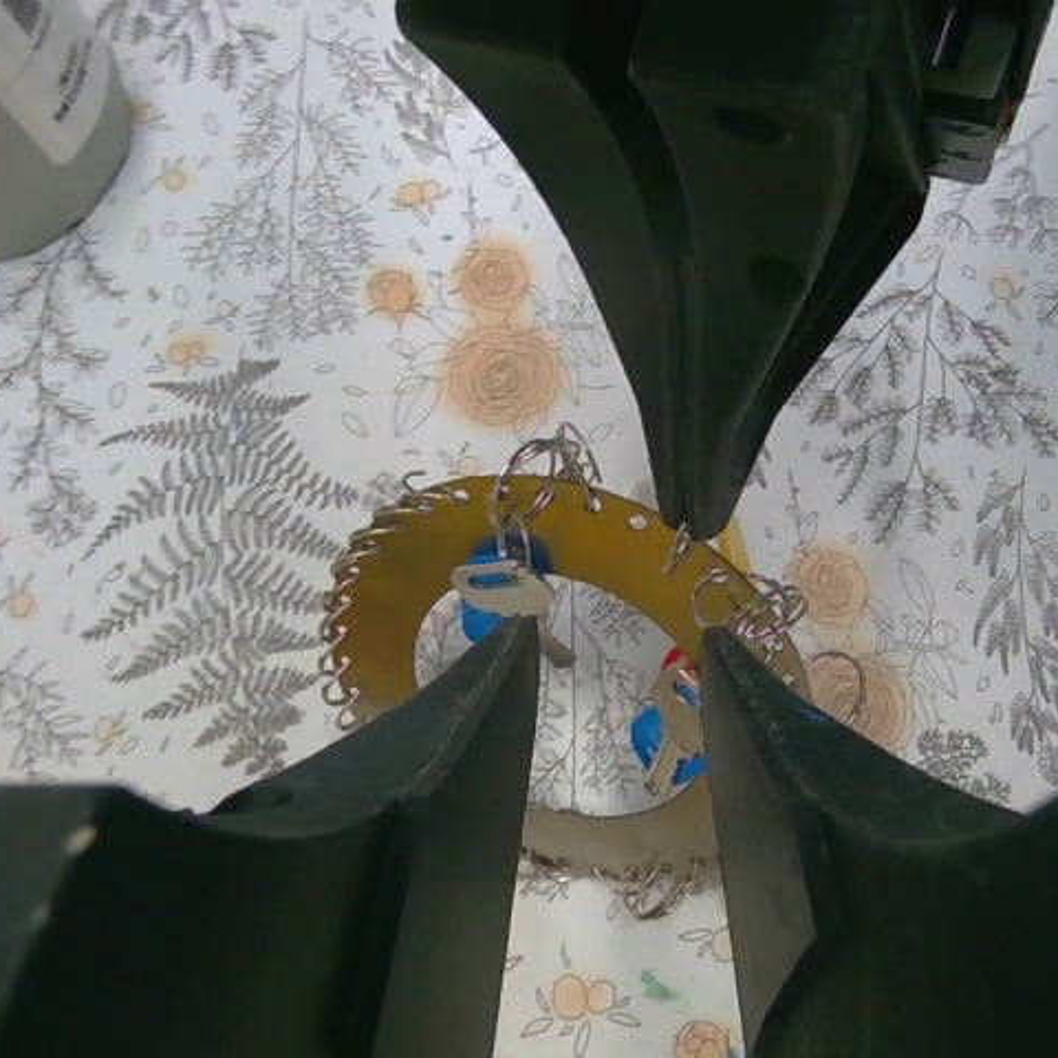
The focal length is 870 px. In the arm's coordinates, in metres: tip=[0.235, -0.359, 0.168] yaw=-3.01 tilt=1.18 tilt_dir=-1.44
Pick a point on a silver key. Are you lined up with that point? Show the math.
Silver key: pixel (521, 594)
Where the gripper would land if lowered straight down: (624, 723)
Offset right in the picture ≈ -0.024 m
Offset up in the picture ≈ 0.022 m
Picture right, in the arm's axes = (cos(yaw), sin(yaw)) = (cos(-3.01), sin(-3.01)) = (-0.991, -0.131)
Picture up, in the arm's axes = (-sin(yaw), cos(yaw)) = (0.131, -0.991)
Move = offset right * picture right + offset up * picture up = -0.024 * (-0.991, -0.131) + 0.022 * (0.131, -0.991) = (0.027, -0.019) m
Target = tip + move = (0.235, -0.359) + (0.027, -0.019) = (0.262, -0.378) m
Distance to move = sqrt(0.027^2 + (-0.019)^2) = 0.033 m
Lined up (within 0.02 m)? 0.033 >= 0.02, so no
